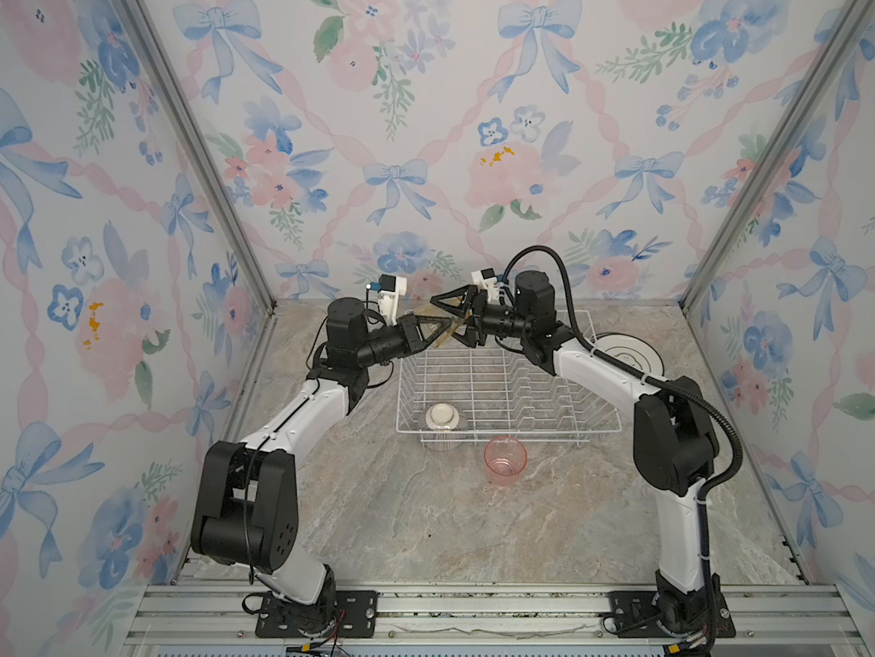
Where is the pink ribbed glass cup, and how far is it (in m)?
(508, 459), 0.929 m
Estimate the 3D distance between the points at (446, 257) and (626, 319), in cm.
51.8
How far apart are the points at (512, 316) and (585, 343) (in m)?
0.156
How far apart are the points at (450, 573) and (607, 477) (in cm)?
37.6
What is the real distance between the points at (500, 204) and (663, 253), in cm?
45.3
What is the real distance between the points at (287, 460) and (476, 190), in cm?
76.3
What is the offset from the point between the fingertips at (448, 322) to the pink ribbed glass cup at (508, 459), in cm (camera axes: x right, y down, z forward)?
12.7, 28.2, 12.0
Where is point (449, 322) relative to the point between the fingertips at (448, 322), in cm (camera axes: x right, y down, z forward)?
0.2, 0.1, -1.1
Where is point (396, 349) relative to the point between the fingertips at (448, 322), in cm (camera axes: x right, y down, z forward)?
-8.6, 5.0, -6.4
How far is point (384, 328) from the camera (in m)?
0.727
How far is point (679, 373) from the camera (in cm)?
107.8
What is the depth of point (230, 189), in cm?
100.0
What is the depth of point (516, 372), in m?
1.083
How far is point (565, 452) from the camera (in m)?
0.935
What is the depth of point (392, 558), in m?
0.816
